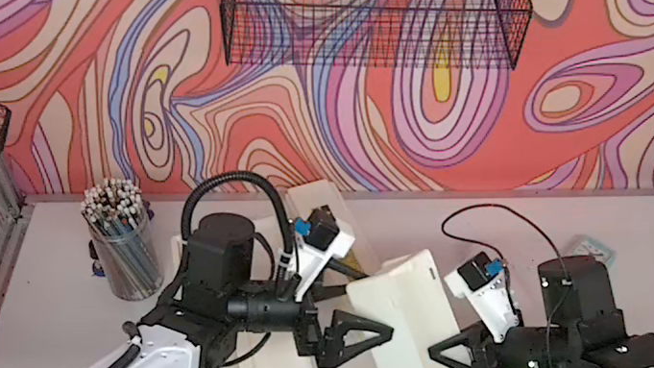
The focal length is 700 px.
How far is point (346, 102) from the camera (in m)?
1.126
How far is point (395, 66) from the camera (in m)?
1.088
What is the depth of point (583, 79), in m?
1.098
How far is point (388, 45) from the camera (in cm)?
106.1
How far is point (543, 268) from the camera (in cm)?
70.9
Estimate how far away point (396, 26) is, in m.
1.025
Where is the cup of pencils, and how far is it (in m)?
(116, 214), 0.954 m
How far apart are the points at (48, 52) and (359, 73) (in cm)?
46.9
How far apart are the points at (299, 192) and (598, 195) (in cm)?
54.2
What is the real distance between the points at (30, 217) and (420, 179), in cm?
68.3
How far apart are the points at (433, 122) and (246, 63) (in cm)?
32.1
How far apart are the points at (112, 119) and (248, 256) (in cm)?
55.6
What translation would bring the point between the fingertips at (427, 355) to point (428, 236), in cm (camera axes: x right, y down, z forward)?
-1.3, -13.7, -9.3
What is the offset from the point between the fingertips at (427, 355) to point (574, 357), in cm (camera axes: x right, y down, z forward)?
11.5, -1.8, -16.5
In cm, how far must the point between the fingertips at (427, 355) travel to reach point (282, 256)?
23.1
